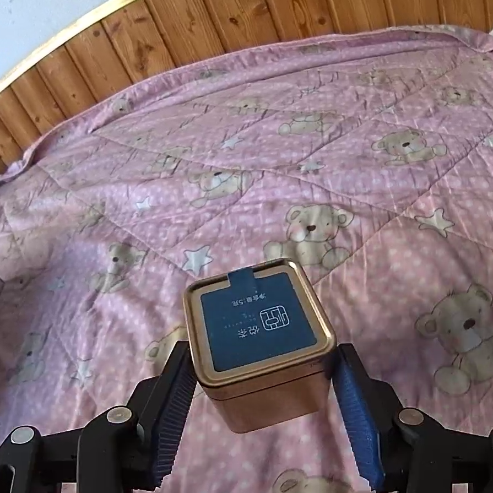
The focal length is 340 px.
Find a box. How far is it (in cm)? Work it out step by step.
Position in the image: (261, 333)
Endpoints: (194, 364), (330, 325)
Apparent span = √((330 - 194)² + (364 - 325)²) = 141 px
Actual span ≈ 4.6 cm
Distance = focal length · actual span / apparent span = 340 · 4.6 / 141 = 11.1 cm
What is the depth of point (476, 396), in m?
0.134
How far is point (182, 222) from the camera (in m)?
0.296
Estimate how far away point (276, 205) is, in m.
0.270
